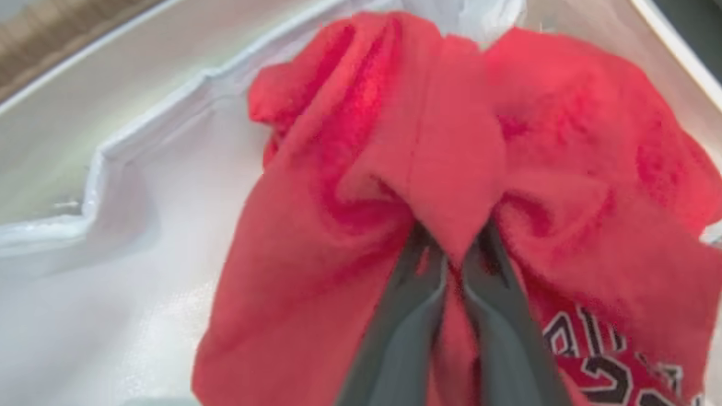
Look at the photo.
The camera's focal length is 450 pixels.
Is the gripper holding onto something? Yes, the gripper's jaws are pinching it.
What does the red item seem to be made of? Soft fabric
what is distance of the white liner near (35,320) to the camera 153 mm
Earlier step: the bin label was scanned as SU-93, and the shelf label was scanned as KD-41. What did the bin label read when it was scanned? SU-93
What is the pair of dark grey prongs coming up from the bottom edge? The gripper's fingers
